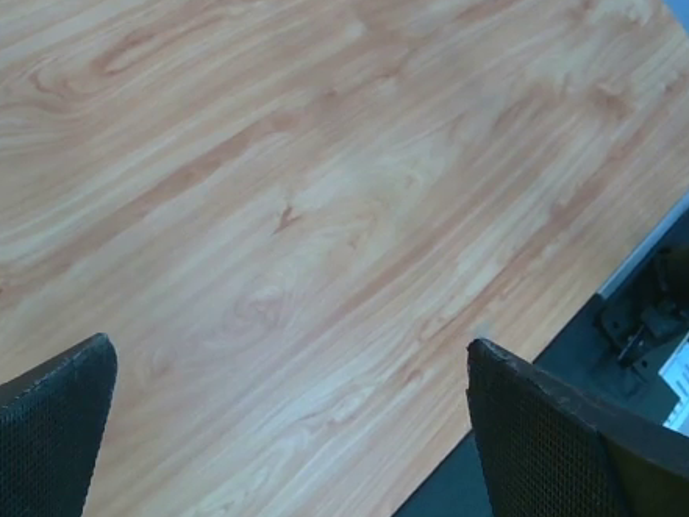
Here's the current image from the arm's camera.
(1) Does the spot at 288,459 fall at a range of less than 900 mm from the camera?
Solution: Yes
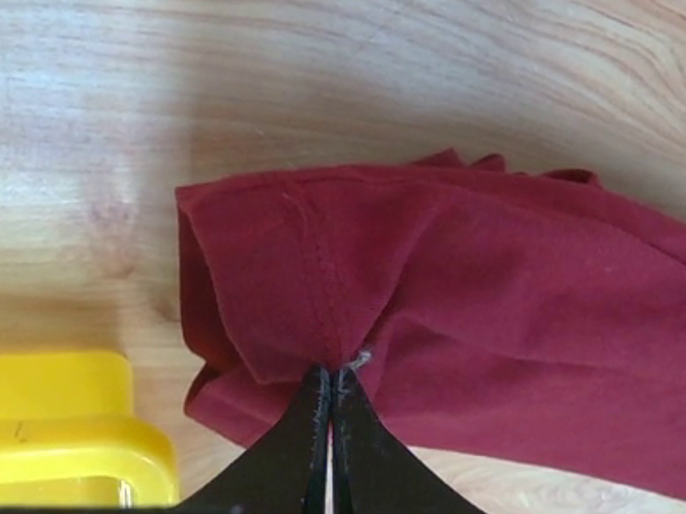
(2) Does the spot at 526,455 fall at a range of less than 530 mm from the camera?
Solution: Yes
